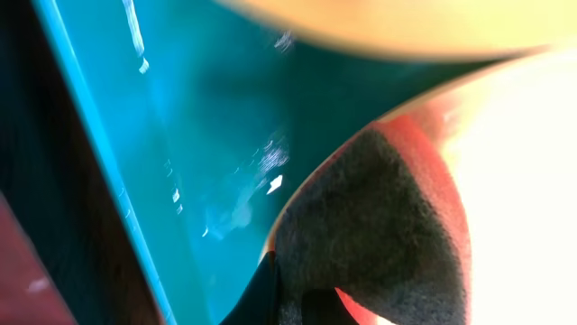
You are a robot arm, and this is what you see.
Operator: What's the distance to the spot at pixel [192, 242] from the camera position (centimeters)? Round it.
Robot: Around 13 cm
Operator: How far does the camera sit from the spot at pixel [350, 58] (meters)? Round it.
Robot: Around 0.08 m
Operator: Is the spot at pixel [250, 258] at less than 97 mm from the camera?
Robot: No
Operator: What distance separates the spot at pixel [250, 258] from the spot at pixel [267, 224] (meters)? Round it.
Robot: Around 0.02 m
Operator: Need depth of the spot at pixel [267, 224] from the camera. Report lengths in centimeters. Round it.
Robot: Around 12 cm
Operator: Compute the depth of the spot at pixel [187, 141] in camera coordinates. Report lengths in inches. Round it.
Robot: Around 4 in
